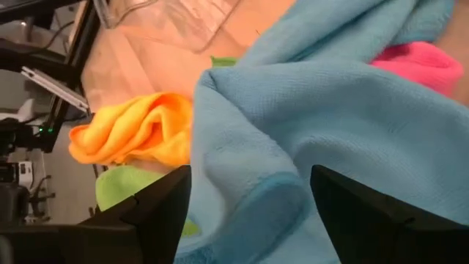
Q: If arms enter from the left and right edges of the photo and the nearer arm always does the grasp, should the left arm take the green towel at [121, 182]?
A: yes
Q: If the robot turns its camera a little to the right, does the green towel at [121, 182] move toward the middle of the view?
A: no
